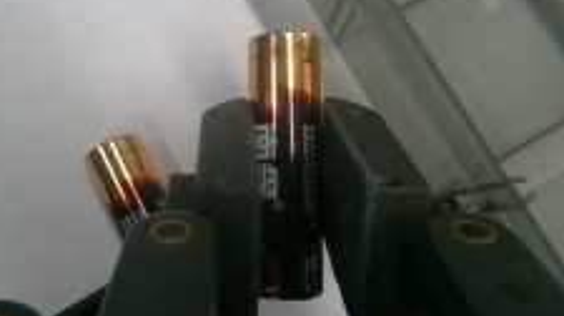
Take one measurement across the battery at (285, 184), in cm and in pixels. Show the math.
Physical size ~ 4.7 cm
Edge pixels: (285, 33), (285, 299)
Size in pixels = 299 - 33 = 266 px
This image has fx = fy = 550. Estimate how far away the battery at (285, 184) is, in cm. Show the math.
Depth = focal length * physical size / size in pixels = 550 * 4.7 / 266 = 9.7 cm
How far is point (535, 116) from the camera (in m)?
0.140
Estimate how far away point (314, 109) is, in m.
0.099
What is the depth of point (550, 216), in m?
0.134
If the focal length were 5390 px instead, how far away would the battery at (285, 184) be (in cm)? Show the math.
Depth = focal length * physical size / size in pixels = 5390 * 4.7 / 266 = 95.2 cm
